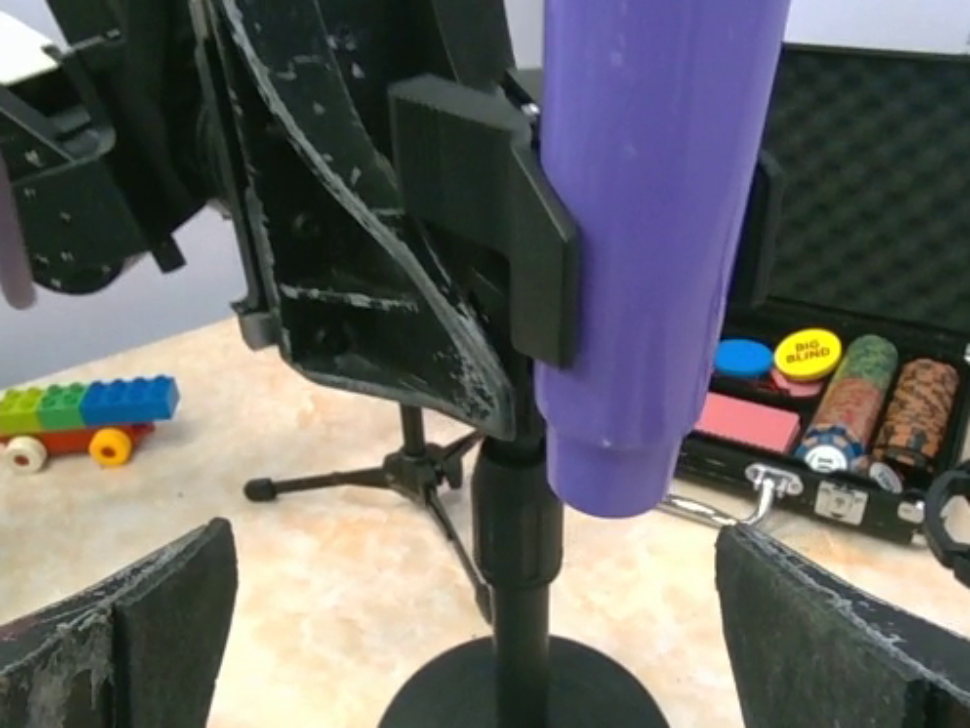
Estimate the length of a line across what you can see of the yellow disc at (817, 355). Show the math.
Real size ~ 4.9 cm
Opposite edges: (775, 355), (842, 355)
Size in the image = 842 - 775 = 67 px
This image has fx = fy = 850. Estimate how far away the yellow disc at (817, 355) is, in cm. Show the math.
Distance = focal length * real size / size in the image = 850 * 4.9 / 67 = 62.2 cm
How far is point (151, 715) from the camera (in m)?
0.111
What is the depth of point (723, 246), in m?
0.125
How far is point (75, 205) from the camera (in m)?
0.288
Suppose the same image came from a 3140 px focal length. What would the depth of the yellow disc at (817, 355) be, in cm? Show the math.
Distance = focal length * real size / size in the image = 3140 * 4.9 / 67 = 229.6 cm
